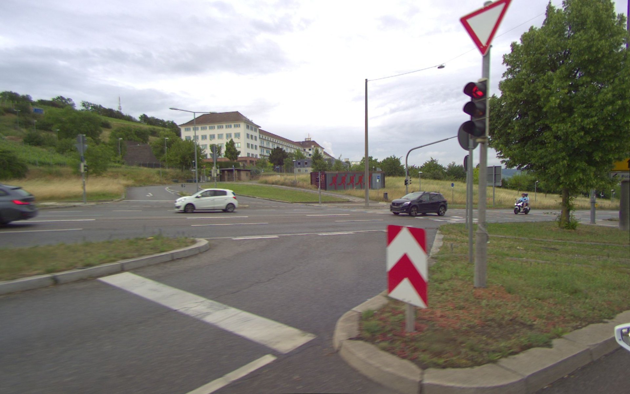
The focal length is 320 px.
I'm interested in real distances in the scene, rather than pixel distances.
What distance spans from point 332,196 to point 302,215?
21.1 metres

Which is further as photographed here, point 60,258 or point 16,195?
point 16,195

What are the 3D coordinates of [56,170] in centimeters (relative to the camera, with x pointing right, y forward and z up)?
(-4009, 4969, 428)

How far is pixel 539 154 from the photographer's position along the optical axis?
13711mm

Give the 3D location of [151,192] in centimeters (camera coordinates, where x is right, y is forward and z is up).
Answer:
(-1776, 3450, 74)

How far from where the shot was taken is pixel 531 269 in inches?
243

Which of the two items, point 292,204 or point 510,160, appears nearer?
point 510,160

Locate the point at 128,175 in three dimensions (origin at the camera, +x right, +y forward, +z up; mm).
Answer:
(-33053, 56408, 3961)

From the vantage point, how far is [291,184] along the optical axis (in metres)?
49.6

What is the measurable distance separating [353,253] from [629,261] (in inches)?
244

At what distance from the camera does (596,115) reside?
469 inches

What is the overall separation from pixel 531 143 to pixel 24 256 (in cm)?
1736

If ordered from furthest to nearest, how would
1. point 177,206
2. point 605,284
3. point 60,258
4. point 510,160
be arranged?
point 177,206, point 510,160, point 60,258, point 605,284

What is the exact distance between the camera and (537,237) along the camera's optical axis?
11.1 meters

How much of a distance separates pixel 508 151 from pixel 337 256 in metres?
11.1

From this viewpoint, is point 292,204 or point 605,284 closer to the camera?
point 605,284

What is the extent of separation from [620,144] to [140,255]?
16211 millimetres

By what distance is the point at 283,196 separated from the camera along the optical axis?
115 feet

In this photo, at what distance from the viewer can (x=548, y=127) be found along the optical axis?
1220 centimetres

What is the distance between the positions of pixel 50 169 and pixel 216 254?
187ft

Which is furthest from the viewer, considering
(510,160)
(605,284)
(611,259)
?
(510,160)

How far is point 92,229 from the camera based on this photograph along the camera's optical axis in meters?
10.4

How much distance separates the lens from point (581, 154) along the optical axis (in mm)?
12717
